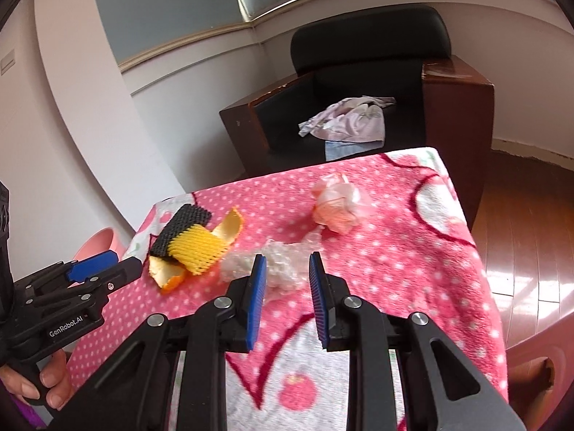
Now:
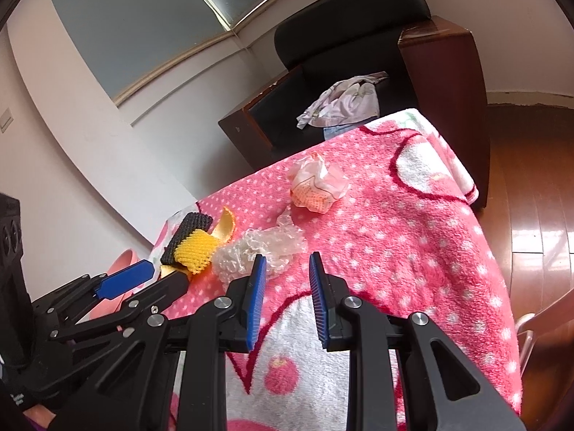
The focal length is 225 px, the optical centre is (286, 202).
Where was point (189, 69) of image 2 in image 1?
[200, 51]
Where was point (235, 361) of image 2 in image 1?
[242, 375]
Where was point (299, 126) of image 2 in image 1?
[301, 134]
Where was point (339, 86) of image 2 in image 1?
[348, 102]
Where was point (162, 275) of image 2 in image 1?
[151, 267]
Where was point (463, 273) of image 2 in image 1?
[471, 308]
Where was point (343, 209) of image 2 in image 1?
[362, 234]
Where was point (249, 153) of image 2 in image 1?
[244, 150]
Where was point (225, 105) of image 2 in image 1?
[227, 96]
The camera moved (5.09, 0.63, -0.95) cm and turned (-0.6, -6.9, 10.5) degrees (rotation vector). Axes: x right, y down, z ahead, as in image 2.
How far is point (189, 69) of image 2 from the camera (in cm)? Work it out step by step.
Match in image 1: (200, 51)
Lens distortion: too large to triangulate
Estimated depth ≈ 102.9 cm
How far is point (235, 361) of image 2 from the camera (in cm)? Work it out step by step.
Match in image 1: (242, 375)
Lens distortion: too large to triangulate
Estimated depth ≈ 15.3 cm
